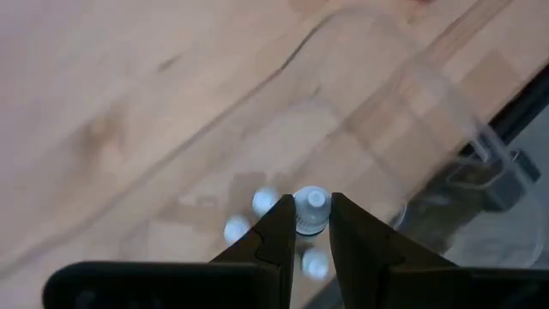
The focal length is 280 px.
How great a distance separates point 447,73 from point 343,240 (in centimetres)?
26.6

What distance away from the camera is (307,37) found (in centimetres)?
25.7

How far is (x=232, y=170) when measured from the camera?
9.33 inches

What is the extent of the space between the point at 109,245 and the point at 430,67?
1.082ft

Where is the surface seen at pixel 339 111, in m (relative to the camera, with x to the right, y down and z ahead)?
(0.057, -0.042, 0.254)

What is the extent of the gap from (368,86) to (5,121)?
1.008 feet

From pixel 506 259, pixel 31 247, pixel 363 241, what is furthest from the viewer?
pixel 506 259

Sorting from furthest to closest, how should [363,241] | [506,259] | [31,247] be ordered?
[506,259] > [31,247] > [363,241]

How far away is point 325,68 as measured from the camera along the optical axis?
25.7cm

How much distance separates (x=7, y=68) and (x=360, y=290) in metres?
0.303

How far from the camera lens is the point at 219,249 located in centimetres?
23.0

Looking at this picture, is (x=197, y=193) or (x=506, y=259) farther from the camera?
(x=506, y=259)

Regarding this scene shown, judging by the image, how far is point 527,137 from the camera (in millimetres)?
274

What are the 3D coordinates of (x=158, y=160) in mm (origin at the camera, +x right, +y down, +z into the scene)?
(-99, 2, 230)

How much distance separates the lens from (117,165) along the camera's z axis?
0.742ft

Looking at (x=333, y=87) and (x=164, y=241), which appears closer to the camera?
(x=164, y=241)

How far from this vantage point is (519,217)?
26.1 cm

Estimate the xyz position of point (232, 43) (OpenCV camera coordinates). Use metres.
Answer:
(-0.040, -0.102, 0.248)

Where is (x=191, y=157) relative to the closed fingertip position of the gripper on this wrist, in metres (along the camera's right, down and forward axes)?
(-0.082, -0.019, 0.124)

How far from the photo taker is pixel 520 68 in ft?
0.931

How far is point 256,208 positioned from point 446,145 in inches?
7.65

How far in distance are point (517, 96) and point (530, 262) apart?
0.162m

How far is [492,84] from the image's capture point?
0.912 ft

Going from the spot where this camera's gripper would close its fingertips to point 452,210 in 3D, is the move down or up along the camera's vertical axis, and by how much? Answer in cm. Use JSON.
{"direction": "down", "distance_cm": 2.7}

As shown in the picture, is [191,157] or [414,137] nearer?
[191,157]

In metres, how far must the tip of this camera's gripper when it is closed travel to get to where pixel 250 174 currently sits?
0.133

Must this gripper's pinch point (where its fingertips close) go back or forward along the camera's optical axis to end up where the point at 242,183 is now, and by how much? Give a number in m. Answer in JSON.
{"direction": "forward", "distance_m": 0.127}
